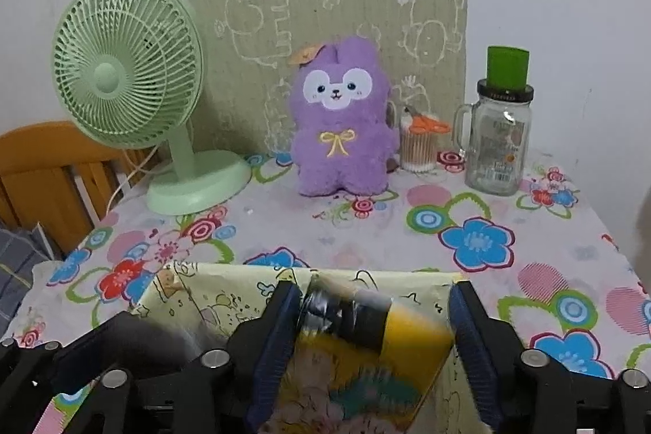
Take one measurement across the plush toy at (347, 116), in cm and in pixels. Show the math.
Real size ≈ 12.1 cm
Endpoints: (294, 118), (385, 115)
Size in pixels = √((385 − 294)² + (118 − 115)²) = 91 px
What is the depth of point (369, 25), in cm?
47.5
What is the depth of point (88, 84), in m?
0.286
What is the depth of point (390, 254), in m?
0.362
